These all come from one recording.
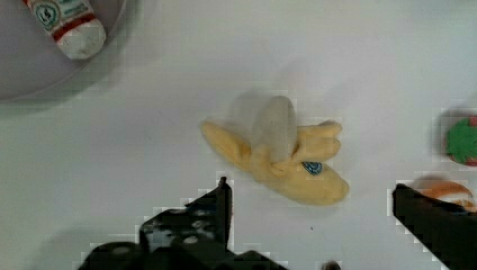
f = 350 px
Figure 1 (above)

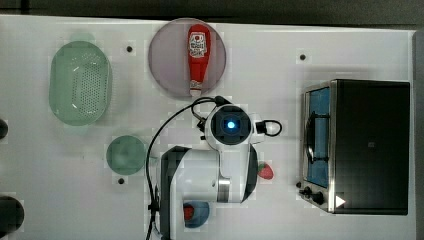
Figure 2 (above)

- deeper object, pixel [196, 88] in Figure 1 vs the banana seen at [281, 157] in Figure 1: pixel [196, 88] in Figure 1
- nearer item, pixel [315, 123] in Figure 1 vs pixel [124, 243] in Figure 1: pixel [124, 243] in Figure 1
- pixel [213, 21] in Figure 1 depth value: 32.0 cm
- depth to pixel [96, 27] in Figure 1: 28.6 cm
